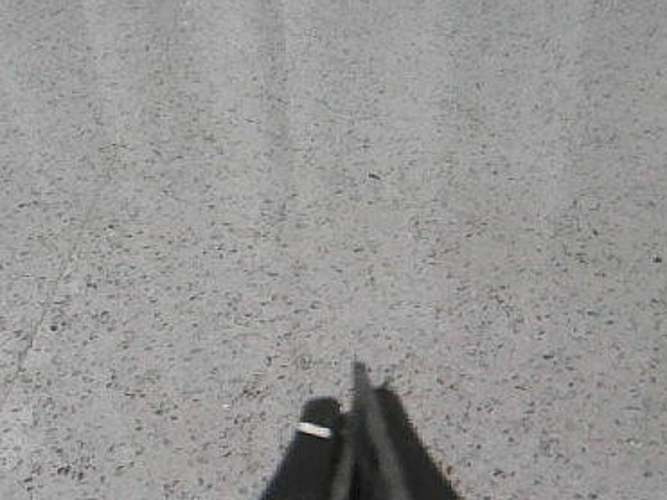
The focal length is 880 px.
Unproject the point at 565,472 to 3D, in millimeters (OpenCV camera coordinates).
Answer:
(71, 68, 275)

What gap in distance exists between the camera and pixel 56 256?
0.36 metres

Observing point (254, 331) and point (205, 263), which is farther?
point (205, 263)

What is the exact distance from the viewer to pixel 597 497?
0.27m

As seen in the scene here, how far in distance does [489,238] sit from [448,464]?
0.375 feet

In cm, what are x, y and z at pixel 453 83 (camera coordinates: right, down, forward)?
(6.3, -8.7, 46.2)

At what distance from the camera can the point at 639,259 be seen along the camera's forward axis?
1.146 ft

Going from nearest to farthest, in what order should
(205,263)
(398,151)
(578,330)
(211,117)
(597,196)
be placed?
(578,330) → (205,263) → (597,196) → (398,151) → (211,117)

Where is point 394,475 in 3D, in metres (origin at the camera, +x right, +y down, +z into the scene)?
(0.006, 0.023, 0.091)

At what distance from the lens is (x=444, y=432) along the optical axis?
288 mm

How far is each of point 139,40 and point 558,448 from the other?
1.139 ft

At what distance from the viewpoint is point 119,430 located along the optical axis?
11.52 inches

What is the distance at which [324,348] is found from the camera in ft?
1.04

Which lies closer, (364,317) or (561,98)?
(364,317)

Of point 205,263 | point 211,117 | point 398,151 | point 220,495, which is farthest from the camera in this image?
point 211,117

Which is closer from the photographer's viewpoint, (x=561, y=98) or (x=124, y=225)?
(x=124, y=225)

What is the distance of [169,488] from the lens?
276mm

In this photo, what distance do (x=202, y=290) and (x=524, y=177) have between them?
0.15 metres

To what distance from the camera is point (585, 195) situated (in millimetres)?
384

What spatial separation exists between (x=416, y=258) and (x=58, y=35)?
0.938 feet

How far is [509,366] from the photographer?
30.9cm

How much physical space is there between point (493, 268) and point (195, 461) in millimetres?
139

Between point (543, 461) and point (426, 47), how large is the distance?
0.919 ft
